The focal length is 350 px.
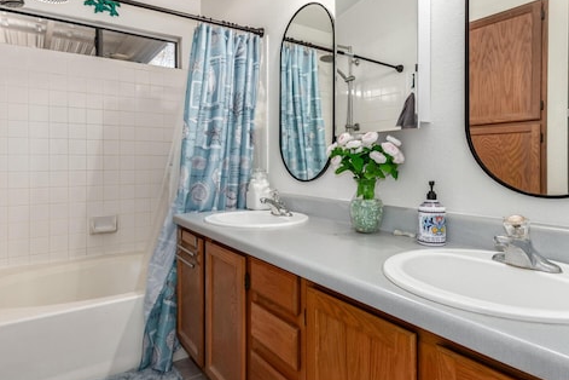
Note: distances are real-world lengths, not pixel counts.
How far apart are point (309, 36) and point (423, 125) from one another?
2.88 feet

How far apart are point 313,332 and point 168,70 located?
2.54 m

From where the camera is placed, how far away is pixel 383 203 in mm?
1409

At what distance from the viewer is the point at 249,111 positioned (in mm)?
2129

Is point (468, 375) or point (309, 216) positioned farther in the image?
point (309, 216)

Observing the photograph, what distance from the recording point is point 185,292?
187cm

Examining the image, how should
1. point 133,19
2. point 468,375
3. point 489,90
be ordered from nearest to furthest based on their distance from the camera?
1. point 468,375
2. point 489,90
3. point 133,19

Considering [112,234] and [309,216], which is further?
[112,234]

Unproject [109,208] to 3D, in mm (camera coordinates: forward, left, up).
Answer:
(2677, 1337, -135)

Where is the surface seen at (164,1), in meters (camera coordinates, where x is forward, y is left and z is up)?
(2.82, 1.01, 1.59)

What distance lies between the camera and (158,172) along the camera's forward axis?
2858mm

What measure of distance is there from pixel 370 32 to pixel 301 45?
51 cm

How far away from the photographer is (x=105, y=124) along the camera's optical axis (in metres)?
2.62

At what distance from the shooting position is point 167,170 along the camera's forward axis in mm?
2078

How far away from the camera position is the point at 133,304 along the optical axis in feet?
6.44

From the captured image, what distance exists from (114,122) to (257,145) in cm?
121

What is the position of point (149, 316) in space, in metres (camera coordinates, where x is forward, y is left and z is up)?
(1.98, 0.75, -0.69)

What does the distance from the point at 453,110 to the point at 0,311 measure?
222cm

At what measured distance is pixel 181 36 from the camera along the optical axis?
113 inches

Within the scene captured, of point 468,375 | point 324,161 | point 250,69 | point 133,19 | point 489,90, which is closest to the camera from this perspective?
point 468,375

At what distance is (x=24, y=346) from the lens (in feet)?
5.62

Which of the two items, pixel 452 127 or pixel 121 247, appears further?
pixel 121 247

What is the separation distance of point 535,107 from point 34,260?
2940 mm
